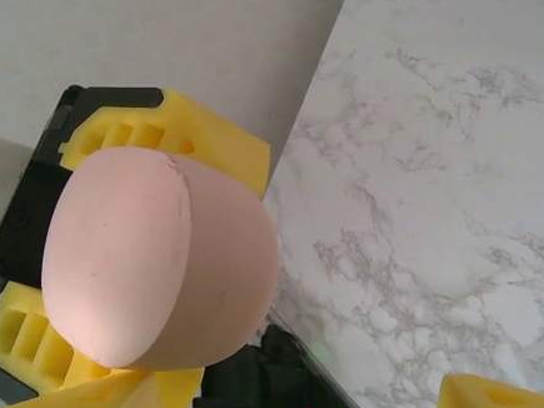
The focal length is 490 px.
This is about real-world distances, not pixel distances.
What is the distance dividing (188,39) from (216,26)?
0.047 meters

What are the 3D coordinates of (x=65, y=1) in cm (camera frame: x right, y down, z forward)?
(-25.4, -25.0, 61.3)

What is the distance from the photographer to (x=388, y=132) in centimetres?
58.0

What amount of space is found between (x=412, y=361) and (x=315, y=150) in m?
0.325

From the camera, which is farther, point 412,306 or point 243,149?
point 412,306

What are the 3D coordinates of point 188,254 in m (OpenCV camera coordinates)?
(-0.013, 0.008, 0.075)

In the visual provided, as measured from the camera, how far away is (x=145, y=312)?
7.7cm

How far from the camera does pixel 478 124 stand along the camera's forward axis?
475 mm

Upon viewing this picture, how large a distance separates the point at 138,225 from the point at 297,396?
530 millimetres

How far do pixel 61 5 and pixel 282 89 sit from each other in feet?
1.104

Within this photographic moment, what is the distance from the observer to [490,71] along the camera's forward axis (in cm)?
47.7

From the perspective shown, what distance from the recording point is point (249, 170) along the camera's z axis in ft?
0.404

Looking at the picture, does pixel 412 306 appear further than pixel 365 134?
No

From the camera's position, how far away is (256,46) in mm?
751

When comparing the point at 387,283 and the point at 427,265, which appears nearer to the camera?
the point at 427,265

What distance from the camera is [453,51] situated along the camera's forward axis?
52.4cm

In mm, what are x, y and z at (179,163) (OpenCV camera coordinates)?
(-16, -7, 86)

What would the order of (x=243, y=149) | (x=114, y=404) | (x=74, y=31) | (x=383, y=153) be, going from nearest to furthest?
(x=114, y=404) < (x=243, y=149) < (x=383, y=153) < (x=74, y=31)

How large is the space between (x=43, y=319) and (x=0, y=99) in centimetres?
58.8

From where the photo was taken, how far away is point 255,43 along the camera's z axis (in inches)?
29.45

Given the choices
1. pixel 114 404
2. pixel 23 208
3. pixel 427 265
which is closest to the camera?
pixel 114 404

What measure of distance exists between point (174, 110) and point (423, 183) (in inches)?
17.20

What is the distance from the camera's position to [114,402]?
7.7 centimetres
